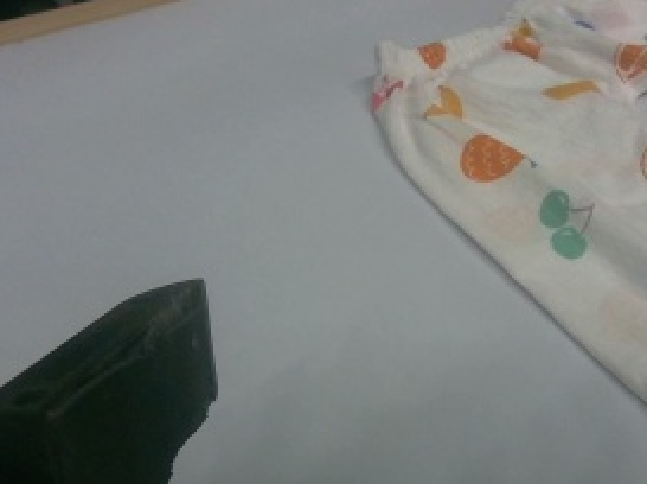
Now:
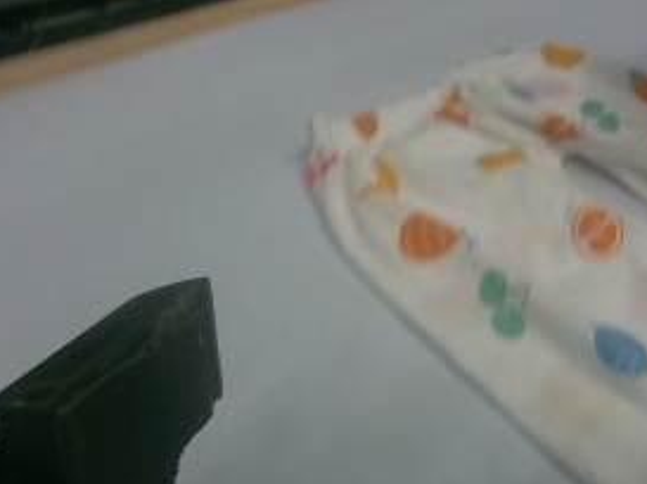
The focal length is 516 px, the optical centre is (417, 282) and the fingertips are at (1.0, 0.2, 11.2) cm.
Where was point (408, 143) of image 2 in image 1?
[475, 73]
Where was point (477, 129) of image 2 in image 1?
[547, 61]
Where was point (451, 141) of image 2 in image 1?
[519, 71]
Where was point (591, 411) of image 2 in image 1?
out of view
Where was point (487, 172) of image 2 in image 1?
[555, 101]
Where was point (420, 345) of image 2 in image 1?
[477, 256]
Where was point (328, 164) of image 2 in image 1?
[392, 91]
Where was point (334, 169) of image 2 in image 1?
[399, 95]
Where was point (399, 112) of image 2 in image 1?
[466, 44]
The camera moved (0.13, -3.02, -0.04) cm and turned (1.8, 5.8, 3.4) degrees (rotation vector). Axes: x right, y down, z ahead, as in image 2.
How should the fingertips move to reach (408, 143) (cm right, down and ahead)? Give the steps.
Match in image 1: (475, 73)
Lens distortion: small
With the camera's turn undone = (475, 73) rotated by (-1.8, -5.8, -3.4) degrees = (410, 91)
Disparity in y = 91 - 143 = -52 px
Pixels from centre = 91 - 282 = -191 px
Depth = (focal length * move down - pixels from centre * move ahead) / disparity = (516 * (-3.02) - (-191) * (-0.04)) / (-52) = (-1558.32 - 7.64) / (-52) = -1565.96 / (-52) = 30.1 cm
Right of the camera = (x - centre x) * depth / focal length = (408 - 417) * 30.1 / 516 = -0.5 cm
Down from the camera = (y - centre y) * depth / focal length = (143 - 282) * 30.1 / 516 = -8.1 cm
Offset = (right, down, depth) - fingertips = (-0.5, -8.1, 30.1) - (1.0, 0.2, 11.2) = (-1.5, -8.3, 18.9) cm
Would closing now pinch that exact spot? no
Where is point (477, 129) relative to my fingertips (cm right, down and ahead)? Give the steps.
Match in image 1: (547, 61)
Lens distortion: small
With the camera's turn undone = (547, 61) rotated by (-1.8, -5.8, -3.4) degrees = (479, 78)
Disparity in y = 78 - 129 = -51 px
Pixels from centre = 78 - 282 = -204 px
Depth = (focal length * move down - pixels from centre * move ahead) / disparity = (516 * (-3.02) - (-204) * (-0.04)) / (-51) = (-1558.32 - 8.16) / (-51) = -1566.48 / (-51) = 30.7 cm
Right of the camera = (x - centre x) * depth / focal length = (477 - 417) * 30.7 / 516 = 3.6 cm
Down from the camera = (y - centre y) * depth / focal length = (129 - 282) * 30.7 / 516 = -9.1 cm
Offset = (right, down, depth) - fingertips = (3.6, -9.1, 30.7) - (1.0, 0.2, 11.2) = (2.6, -9.3, 19.5) cm
Would closing now pinch that exact spot? no
